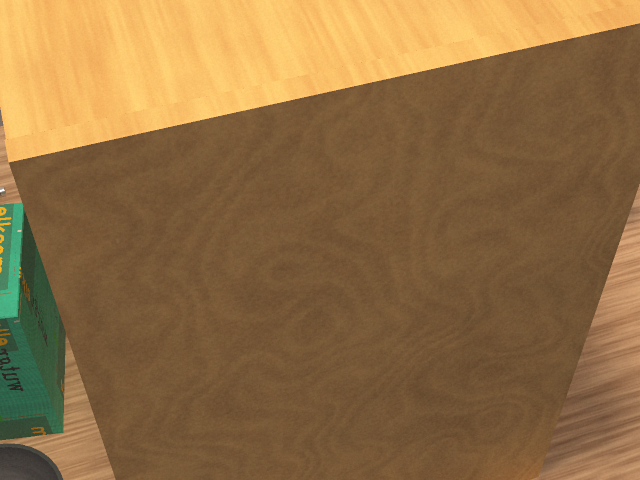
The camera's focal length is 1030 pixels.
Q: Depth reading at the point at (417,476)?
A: 0.692 m
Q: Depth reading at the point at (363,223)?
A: 0.469 m
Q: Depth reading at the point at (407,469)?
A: 0.679 m
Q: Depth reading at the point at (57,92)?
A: 0.402 m
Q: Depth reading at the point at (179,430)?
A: 0.553 m
